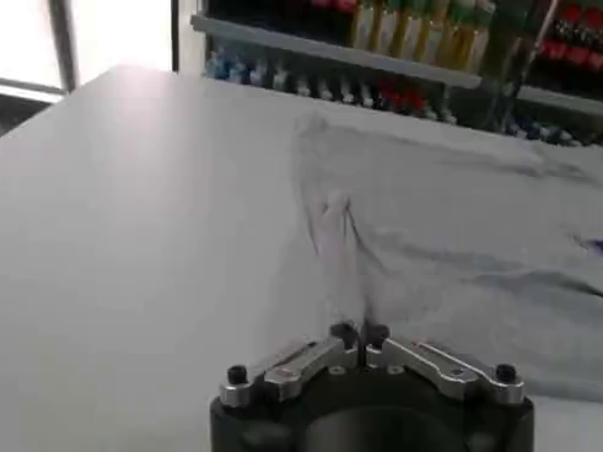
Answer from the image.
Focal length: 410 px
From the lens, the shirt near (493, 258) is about 31 centimeters away.
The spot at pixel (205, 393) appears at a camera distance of 19 centimeters.
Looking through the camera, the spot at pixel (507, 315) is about 26 centimeters away.
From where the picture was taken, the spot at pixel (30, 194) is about 29 centimeters away.
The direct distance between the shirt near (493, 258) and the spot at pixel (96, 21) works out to 199 centimeters.
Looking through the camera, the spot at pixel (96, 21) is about 178 centimeters away.
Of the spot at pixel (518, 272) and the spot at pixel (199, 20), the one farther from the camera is the spot at pixel (199, 20).
